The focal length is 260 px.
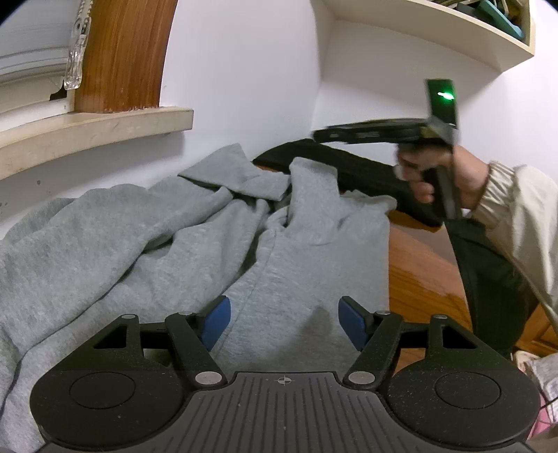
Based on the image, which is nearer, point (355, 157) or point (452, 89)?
point (452, 89)

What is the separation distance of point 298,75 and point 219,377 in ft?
2.136

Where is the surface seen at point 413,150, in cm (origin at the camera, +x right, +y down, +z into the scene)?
(14.9, -10.3, 27.7)

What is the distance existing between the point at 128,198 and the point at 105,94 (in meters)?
0.117

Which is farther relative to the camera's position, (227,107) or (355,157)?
(355,157)

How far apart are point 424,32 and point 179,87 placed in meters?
0.643

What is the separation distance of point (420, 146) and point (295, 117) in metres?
0.432

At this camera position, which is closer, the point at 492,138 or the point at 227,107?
the point at 227,107

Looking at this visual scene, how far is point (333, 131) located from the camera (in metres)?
0.306

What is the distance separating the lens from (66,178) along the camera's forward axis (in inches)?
7.55

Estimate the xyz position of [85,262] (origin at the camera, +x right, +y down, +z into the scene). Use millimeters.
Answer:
(-156, 20, 157)

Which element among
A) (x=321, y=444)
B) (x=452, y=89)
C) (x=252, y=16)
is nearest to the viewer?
(x=321, y=444)

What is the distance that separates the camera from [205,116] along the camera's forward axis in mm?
360

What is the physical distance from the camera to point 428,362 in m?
0.061

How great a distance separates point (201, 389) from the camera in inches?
2.19

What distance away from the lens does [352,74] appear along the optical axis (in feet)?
2.105

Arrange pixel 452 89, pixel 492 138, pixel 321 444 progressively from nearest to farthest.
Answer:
1. pixel 321 444
2. pixel 452 89
3. pixel 492 138

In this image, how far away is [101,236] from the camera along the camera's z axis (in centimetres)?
18.3

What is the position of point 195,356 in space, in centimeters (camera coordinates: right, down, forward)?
(-2.8, 3.6, 7.0)

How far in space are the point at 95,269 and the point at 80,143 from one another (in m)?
0.114

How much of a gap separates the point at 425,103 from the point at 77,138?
0.781 meters

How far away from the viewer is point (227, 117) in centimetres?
41.0

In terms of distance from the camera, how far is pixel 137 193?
0.843 feet
